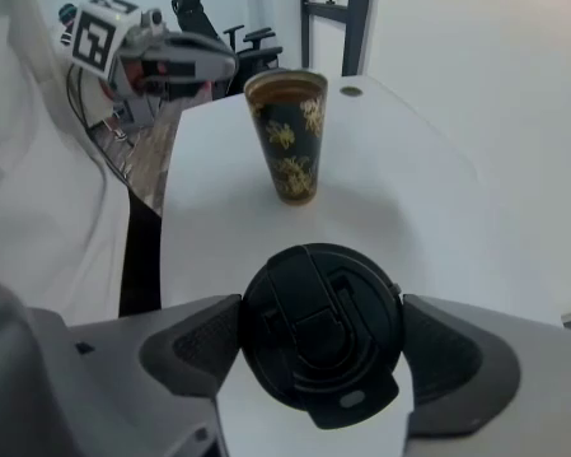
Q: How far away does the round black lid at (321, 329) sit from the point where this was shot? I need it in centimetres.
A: Roughly 9.2 cm
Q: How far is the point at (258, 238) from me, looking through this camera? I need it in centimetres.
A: Roughly 27.8 cm
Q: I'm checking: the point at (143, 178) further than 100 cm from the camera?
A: Yes
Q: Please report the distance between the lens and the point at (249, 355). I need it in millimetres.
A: Roughly 107 mm
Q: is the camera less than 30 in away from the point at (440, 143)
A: Yes
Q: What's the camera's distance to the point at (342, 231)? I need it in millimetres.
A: Roughly 264 mm
